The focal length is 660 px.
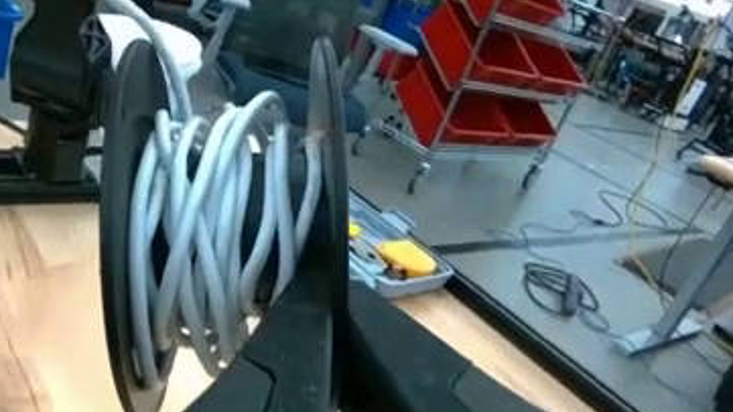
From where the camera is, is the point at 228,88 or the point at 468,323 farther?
the point at 228,88

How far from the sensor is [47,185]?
570 millimetres

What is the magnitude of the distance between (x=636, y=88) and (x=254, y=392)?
244.35 inches

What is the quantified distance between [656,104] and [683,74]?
0.29 meters

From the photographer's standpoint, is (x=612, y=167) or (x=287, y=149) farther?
(x=612, y=167)

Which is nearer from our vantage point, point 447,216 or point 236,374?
point 236,374

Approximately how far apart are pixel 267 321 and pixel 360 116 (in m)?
2.26

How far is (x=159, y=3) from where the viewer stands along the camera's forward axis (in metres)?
4.34

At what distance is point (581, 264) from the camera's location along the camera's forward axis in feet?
10.91

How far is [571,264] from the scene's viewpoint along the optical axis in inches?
129.69

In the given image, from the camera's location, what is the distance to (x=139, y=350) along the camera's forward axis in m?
0.11

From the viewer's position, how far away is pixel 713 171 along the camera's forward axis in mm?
2388

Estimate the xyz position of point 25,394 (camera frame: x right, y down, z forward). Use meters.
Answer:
(-0.210, 0.117, 0.379)

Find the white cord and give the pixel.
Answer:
(226, 208)

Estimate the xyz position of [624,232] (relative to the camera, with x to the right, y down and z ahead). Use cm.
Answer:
(147.0, 15.1, 406.8)

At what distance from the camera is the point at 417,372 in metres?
0.07

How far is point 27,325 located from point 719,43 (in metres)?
5.96

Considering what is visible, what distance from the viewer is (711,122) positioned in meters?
5.45
